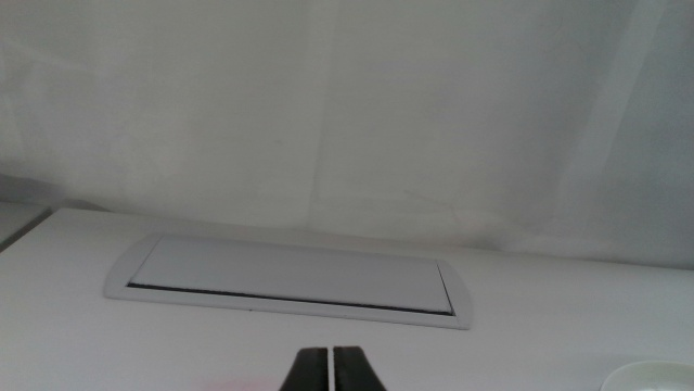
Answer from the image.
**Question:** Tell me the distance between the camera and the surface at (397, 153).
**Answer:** The depth is 54.8 cm.

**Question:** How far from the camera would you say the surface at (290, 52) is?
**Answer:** Close to 49.4 cm.

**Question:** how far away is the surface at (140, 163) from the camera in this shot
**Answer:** About 55.8 cm from the camera.

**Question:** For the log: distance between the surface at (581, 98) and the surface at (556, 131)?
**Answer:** Close to 4.2 cm.

